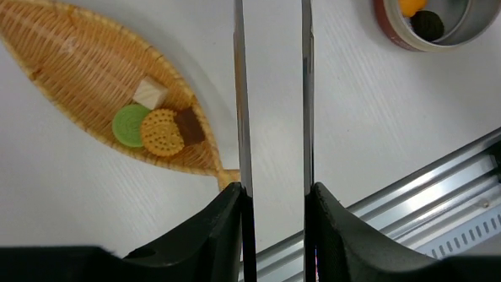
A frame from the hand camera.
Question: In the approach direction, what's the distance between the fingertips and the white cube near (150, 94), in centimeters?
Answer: 16.9 centimeters or so.

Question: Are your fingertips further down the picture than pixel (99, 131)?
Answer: Yes.

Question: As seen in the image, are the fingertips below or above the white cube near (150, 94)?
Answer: The fingertips appear below the white cube near (150, 94) in the image.

